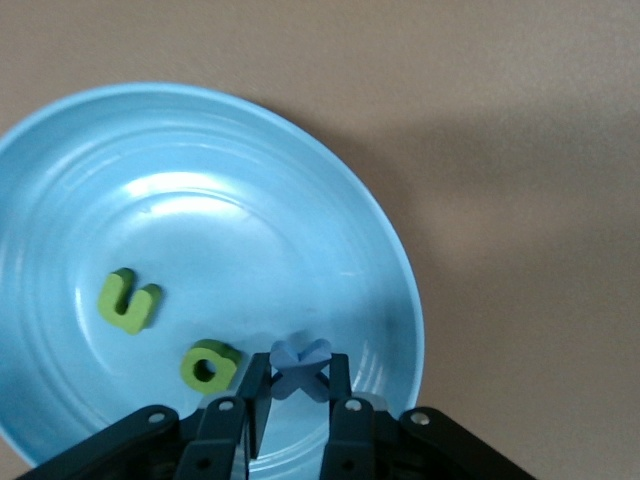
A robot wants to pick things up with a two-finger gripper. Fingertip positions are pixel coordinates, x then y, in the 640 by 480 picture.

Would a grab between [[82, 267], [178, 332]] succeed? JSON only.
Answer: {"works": true}

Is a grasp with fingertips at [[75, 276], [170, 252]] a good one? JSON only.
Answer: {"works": false, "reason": "slips"}

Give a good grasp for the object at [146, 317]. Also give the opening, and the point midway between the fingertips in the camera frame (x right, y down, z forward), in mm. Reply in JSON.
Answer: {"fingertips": [[86, 273], [177, 324]], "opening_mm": 47, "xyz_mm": [-87, 25, 175]}

